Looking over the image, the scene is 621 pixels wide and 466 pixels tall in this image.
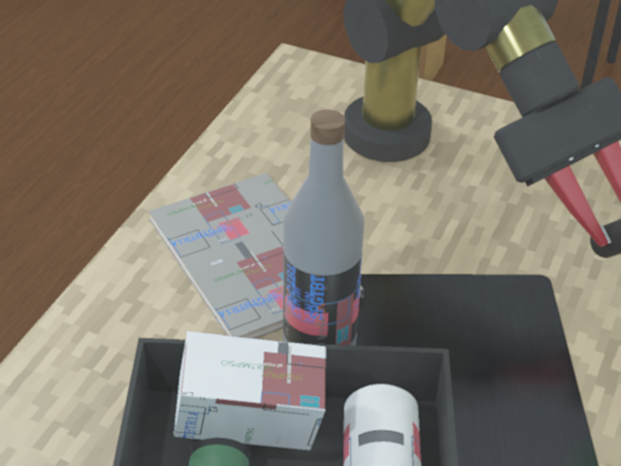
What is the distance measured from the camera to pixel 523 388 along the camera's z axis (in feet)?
3.675

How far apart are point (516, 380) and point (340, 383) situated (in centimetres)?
18.8

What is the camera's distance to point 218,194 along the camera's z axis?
1.322 m

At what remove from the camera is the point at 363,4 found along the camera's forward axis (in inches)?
50.56

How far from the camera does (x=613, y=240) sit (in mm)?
1120

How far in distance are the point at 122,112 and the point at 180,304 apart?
187.1 cm

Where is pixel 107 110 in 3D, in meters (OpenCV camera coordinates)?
(-0.556, -0.336, 2.995)

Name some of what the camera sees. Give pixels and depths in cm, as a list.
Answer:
- box (250, 390): 95.2 cm
- book (232, 251): 124.6 cm

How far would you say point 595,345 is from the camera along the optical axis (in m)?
1.169

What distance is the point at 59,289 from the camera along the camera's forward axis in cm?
247.0

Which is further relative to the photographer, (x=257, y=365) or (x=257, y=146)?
(x=257, y=146)

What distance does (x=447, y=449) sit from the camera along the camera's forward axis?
38.95 inches

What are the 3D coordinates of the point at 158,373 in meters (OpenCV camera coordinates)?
(-0.151, 0.139, 1.086)

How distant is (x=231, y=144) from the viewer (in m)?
1.422

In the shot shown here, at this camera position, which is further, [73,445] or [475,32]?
[475,32]

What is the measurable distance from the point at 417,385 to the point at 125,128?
1989 mm

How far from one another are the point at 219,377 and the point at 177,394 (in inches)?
6.32

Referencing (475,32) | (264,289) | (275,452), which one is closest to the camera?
(275,452)
